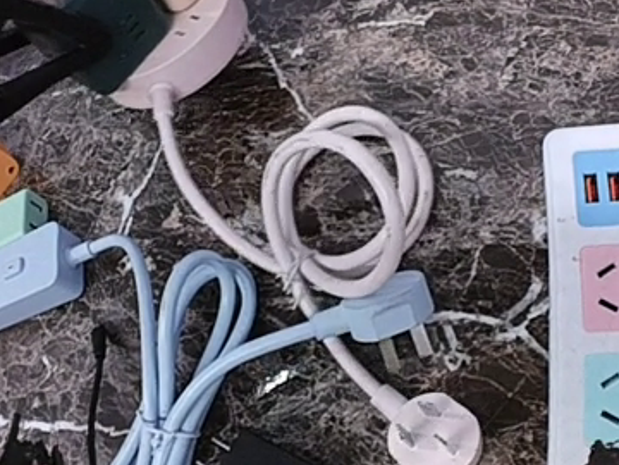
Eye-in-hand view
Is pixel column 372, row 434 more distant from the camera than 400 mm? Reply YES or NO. NO.
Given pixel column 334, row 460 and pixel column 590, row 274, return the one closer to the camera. Pixel column 590, row 274.
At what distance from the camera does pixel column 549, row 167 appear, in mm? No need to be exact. 227 mm.
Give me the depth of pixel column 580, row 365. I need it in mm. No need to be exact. 193 mm.
